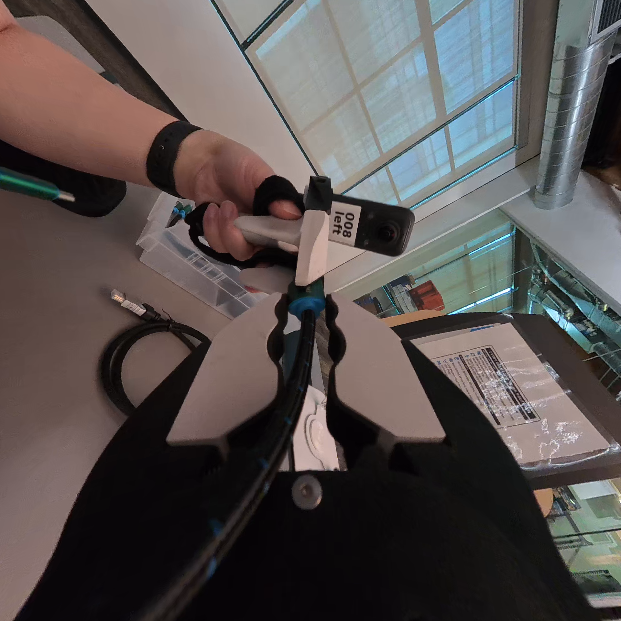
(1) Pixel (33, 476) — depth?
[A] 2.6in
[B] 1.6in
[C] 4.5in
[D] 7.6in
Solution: [D]
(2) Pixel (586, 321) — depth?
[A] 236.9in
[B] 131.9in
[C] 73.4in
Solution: [B]
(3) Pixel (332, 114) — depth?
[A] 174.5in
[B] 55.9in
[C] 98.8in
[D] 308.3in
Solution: [C]
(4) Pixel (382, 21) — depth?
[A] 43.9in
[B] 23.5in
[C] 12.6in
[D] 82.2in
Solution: [D]
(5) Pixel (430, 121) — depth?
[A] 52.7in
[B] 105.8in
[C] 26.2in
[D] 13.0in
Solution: [B]
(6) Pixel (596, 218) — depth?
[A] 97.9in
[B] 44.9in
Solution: [A]
